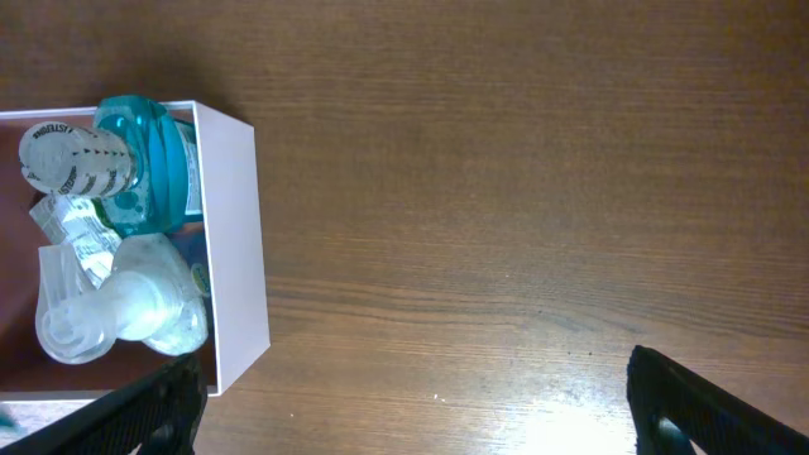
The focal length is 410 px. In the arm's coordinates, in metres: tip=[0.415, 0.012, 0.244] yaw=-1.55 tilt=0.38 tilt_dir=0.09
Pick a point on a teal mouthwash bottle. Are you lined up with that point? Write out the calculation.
Teal mouthwash bottle: at (124, 162)
Going straight down, the gripper lands at: (410, 253)
Offset right in the image ≈ -0.140 m
Offset up in the image ≈ 0.060 m
Image right, in the arm's axes = (cos(yaw), sin(yaw)) = (cos(-1.55), sin(-1.55)) = (0.021, -1.000)
Image up, in the arm's axes = (-sin(yaw), cos(yaw)) = (1.000, 0.021)
Move = offset right × image right + offset up × image up = -0.140 × (0.021, -1.000) + 0.060 × (1.000, 0.021) = (0.057, 0.141) m
New position = tip + move = (0.415, 0.012) + (0.057, 0.141) = (0.472, 0.153) m
Length of the move = √(0.057² + 0.141²) = 0.152 m
Lined up (within 0.02 m)? 0.152 ≥ 0.02, so no
